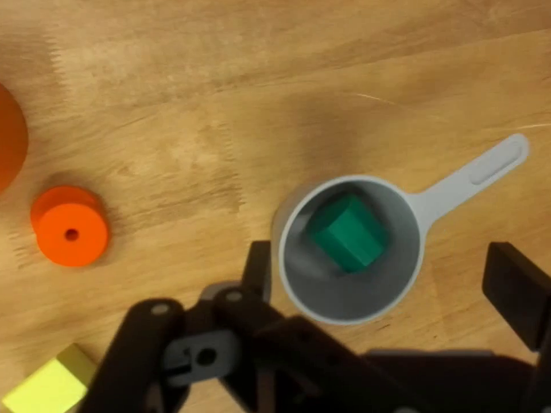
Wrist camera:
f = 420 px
Find the real distance, not the image one, between the spot at 189,127 and the spot at 531,184. [cm] Just the number.
Answer:
27.1
How far is the spot at 550,148 from where the picture was taken (cm)? Just the number.
Answer:
33.1
Give me the range from the camera to the spot at 515,69. [cm] Just the number.
Answer:
31.5
the spot at 531,184 further than 50 cm from cam
(Y/N)
Answer:
N.
What depth does the camera see the spot at 540,202 at (cm)? Just the number.
Answer:
33.5
What's the range from the camera to the spot at 390,261 (cm)? Just the number.
Answer:
24.3
